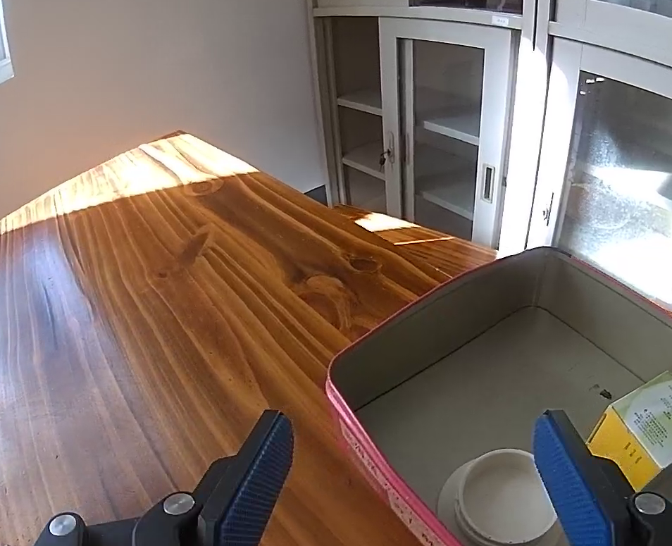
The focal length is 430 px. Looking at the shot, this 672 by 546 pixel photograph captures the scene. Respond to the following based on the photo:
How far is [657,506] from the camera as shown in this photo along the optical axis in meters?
0.058

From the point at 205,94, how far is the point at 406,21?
0.643m

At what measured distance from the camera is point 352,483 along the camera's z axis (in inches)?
8.19

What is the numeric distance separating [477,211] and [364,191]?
0.590m

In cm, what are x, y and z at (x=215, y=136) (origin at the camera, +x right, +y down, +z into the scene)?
(-40.5, -44.5, 133.7)

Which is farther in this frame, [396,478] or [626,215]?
[626,215]

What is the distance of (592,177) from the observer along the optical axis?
0.825 metres

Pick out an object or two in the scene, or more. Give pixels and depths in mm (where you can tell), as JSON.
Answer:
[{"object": "pink-rimmed metal tin", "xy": [396, 467]}, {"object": "yellow-and-white box", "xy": [653, 425], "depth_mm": 155}, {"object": "wooden table", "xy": [134, 326], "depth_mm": 330}, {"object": "white round jar lid", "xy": [504, 505], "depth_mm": 166}]

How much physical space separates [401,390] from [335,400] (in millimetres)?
72

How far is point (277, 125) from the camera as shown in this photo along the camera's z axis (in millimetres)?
1459

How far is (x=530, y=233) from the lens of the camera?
101.3 cm

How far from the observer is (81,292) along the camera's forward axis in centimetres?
38.0

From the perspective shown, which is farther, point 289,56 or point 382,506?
point 289,56

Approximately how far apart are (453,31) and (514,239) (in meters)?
0.563

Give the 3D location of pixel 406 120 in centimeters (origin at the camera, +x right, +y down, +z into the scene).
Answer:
(19.6, -45.4, 121.6)

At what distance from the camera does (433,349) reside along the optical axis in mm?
255

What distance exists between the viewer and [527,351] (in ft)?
0.856

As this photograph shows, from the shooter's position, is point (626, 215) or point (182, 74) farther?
point (182, 74)
